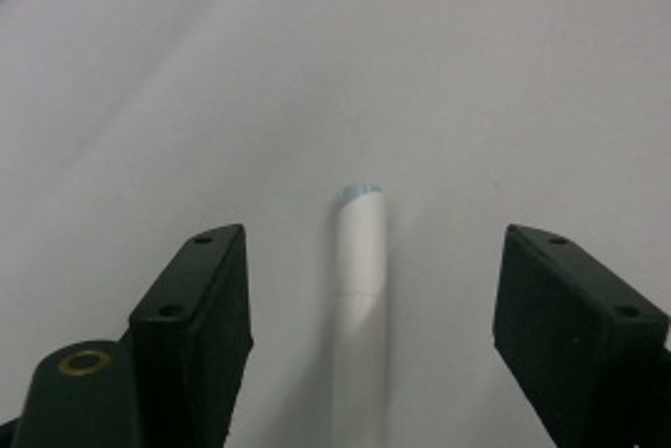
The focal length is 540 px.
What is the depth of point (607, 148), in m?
0.152
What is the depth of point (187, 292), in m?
0.081
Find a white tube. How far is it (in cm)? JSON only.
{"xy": [359, 399], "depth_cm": 12.9}
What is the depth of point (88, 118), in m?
0.148
